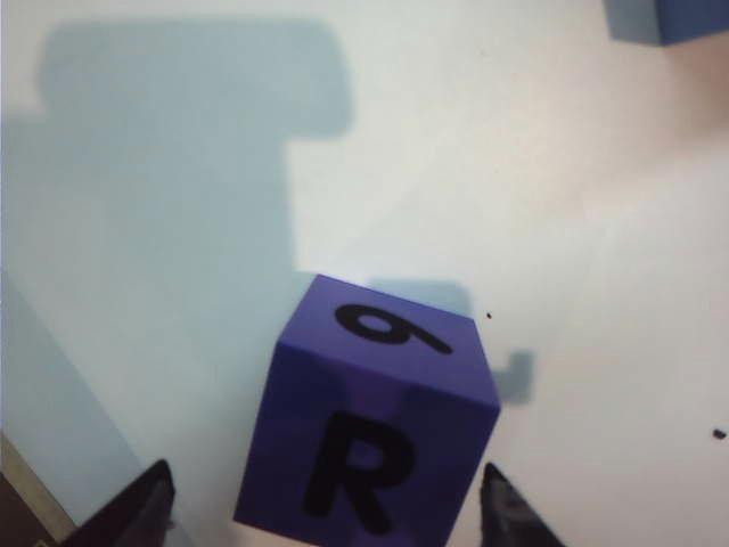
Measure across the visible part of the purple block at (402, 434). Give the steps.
True span ≈ 5.0 cm
Edges: (264, 394), (480, 457)
Apparent span = √((480 - 264)² + (457 - 394)²) = 225 px
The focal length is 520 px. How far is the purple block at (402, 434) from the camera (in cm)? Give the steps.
Depth = focal length · true span / apparent span = 520 · 5.0 / 225 = 11.6 cm
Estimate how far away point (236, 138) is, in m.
0.15
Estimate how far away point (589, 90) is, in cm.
13.7
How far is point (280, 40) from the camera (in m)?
0.14
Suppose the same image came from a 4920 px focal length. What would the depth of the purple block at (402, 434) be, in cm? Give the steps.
Depth = focal length · true span / apparent span = 4920 · 5.0 / 225 = 109.3 cm
